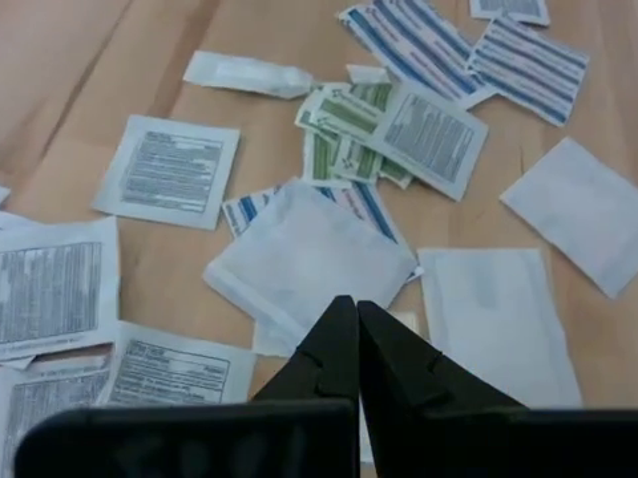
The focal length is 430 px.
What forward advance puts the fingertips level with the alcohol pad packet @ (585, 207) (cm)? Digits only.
9
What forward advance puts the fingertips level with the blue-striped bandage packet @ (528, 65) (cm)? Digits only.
16
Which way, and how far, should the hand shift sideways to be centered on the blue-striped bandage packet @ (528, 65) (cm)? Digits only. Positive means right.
+10
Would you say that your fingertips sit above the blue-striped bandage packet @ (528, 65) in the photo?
no
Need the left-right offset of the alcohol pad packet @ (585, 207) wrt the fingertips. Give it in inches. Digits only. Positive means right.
+4
